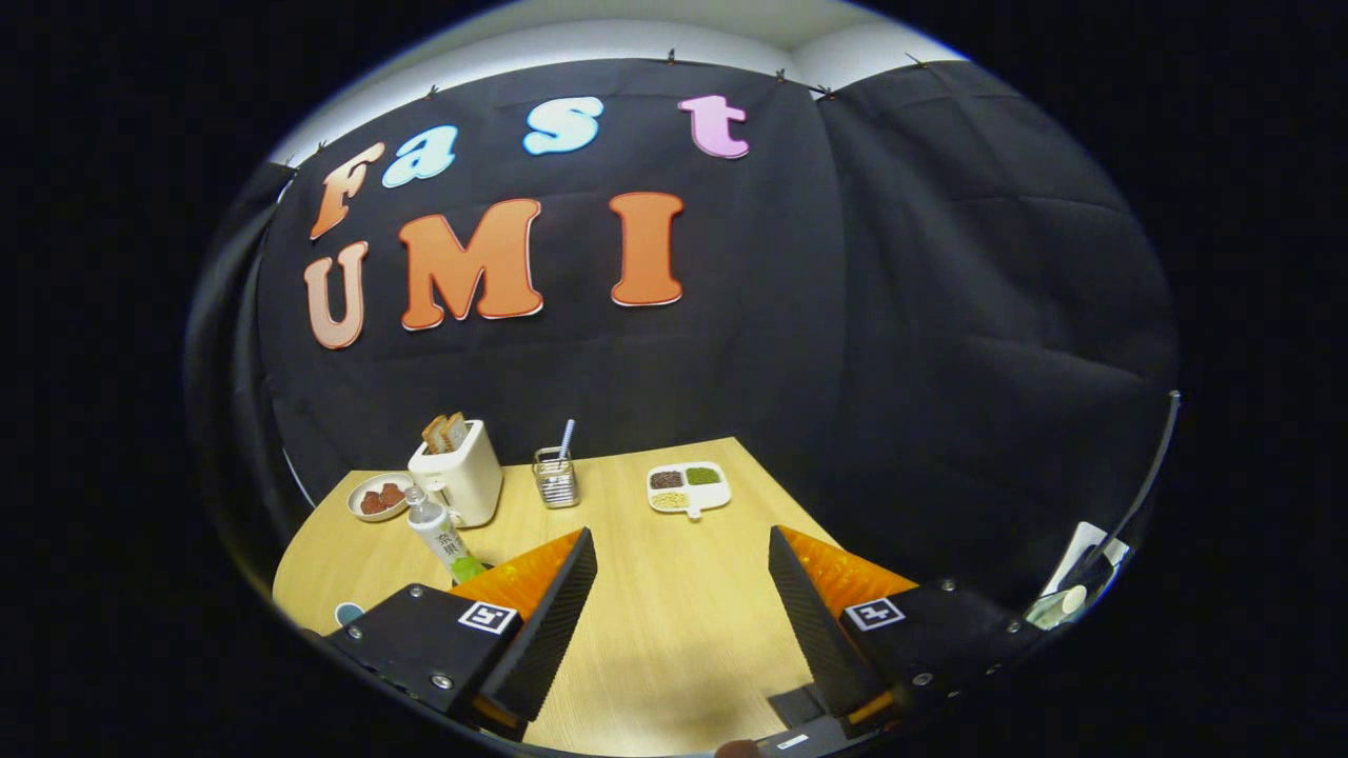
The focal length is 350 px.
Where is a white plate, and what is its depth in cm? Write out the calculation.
Pixel: (709, 496)
Edge pixels: (648, 496), (727, 486)
Span in pixels = sqrt((727 - 648)**2 + (496 - 486)**2) = 80 px
Real span ~ 14.8 cm
Depth = focal length * real span / span in pixels = 350 * 14.8 / 80 = 64.8 cm
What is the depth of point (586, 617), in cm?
34.6
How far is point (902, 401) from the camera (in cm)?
73.6
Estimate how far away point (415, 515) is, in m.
0.292
